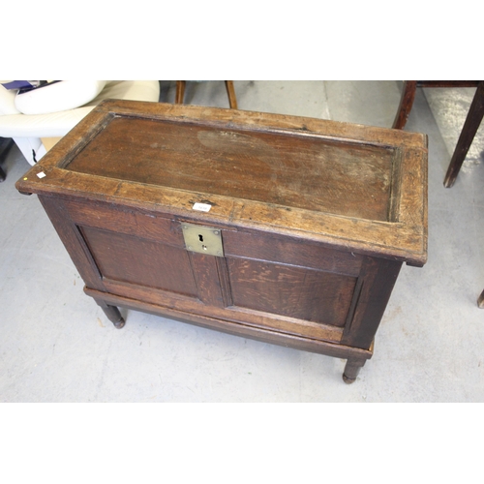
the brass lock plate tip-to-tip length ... 0.1 metres
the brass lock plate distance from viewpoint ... 1.3 metres
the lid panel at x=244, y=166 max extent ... 0.7 metres
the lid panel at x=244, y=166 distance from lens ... 1.4 metres
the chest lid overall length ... 0.8 metres
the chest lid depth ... 1.4 metres
